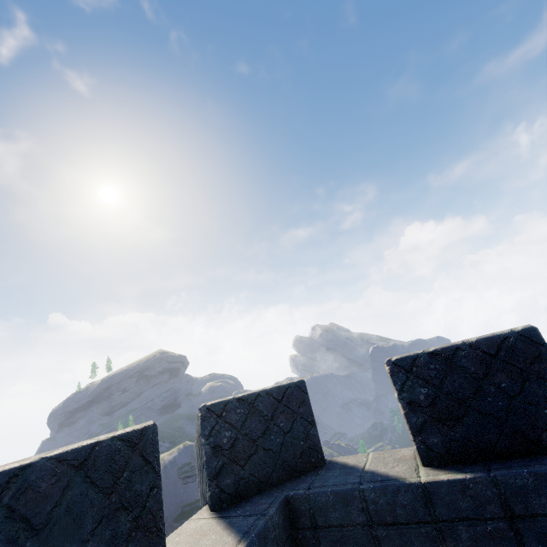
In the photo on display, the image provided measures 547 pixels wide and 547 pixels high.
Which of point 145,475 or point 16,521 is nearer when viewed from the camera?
point 16,521

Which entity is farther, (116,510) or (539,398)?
(539,398)

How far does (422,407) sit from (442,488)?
2.04 feet

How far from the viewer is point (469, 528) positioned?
2115 mm

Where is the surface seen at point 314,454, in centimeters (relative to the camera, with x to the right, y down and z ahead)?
(48, 214, 323)

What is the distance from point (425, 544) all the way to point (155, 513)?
2126 mm

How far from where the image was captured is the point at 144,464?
1.81 meters

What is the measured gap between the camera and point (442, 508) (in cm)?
221

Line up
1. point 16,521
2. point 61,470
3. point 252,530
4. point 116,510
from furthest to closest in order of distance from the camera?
point 252,530 → point 116,510 → point 61,470 → point 16,521

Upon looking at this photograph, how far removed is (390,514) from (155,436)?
2080 mm

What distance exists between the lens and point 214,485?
2781mm

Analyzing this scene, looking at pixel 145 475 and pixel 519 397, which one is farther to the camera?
pixel 519 397

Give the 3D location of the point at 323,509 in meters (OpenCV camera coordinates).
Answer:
(0.46, 2.19, 2.54)

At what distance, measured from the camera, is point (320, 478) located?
2891 millimetres

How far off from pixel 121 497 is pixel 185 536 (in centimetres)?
122

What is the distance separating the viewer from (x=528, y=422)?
2324 millimetres

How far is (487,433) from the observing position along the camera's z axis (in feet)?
7.91

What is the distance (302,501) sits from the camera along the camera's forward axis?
263 cm

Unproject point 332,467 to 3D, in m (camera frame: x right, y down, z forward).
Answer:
(0.68, 2.20, 3.11)

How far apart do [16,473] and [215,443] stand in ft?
6.51

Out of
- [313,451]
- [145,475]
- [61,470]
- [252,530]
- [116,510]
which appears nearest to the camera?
[61,470]

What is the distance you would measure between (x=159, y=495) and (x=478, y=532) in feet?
7.86

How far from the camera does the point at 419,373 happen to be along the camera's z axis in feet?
8.94
